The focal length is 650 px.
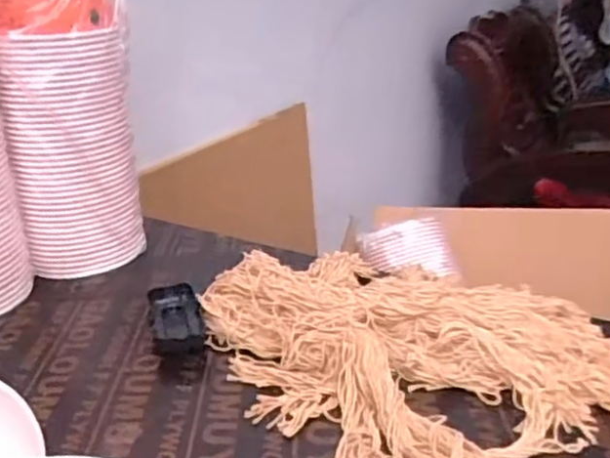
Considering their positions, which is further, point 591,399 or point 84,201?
point 84,201

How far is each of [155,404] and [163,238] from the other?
0.346 meters

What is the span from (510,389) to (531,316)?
87mm

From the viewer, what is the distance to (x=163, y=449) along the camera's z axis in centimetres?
51.9

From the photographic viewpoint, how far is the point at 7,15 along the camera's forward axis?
0.663 metres

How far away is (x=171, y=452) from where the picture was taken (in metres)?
0.519

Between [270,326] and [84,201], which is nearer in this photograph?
[270,326]

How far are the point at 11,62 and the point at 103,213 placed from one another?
0.713 ft

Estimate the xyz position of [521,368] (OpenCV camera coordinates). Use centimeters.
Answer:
(17.6, 11.3, 57.1)

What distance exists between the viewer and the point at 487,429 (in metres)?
0.539

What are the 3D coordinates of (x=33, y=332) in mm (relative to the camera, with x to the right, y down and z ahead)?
(-296, 113, 687)

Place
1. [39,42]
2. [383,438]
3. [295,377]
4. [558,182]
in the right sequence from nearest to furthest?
[383,438] → [295,377] → [39,42] → [558,182]

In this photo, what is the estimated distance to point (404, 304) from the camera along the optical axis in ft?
2.011

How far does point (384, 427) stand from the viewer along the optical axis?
528mm

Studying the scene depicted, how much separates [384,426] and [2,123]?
1.702 ft

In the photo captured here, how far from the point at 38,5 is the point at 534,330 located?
0.600 meters

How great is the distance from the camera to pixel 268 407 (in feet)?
1.836

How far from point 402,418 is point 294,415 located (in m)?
0.087

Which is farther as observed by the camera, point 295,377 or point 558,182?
point 558,182

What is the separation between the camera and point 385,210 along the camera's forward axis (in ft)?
4.514

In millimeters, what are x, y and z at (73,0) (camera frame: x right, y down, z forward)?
(-262, -259, 689)

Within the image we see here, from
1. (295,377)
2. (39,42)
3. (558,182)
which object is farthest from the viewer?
(558,182)

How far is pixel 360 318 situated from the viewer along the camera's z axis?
0.605 metres
